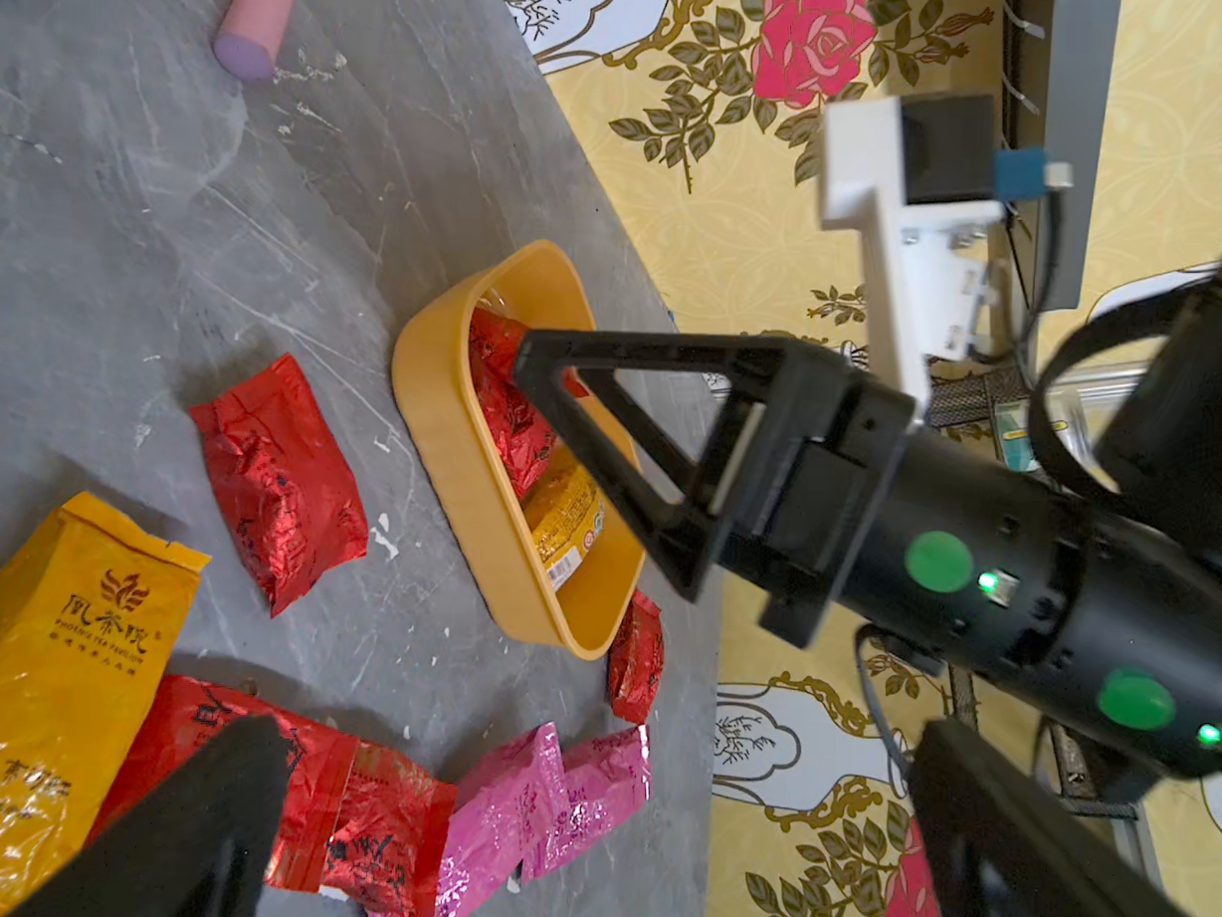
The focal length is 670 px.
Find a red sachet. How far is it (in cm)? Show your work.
Location: (273, 456)
Edge pixels: (233, 388), (324, 572)
Size in pixels = √((324 − 233)² + (572 − 388)²) = 205 px
Physical size ≈ 8.9 cm
Distance = focal length × physical size ÷ size in pixels = 670 × 8.9 ÷ 205 = 29.1 cm
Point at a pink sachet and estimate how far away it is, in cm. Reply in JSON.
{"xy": [511, 801], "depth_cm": 37.1}
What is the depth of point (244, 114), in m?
0.32
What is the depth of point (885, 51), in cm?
59.3
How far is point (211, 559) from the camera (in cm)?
28.3
